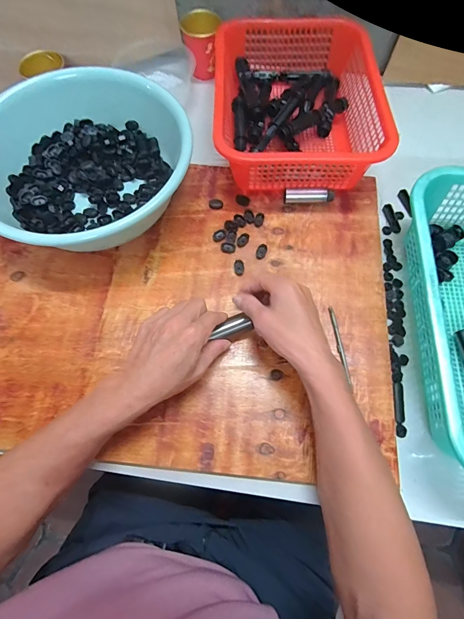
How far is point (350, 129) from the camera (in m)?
0.497
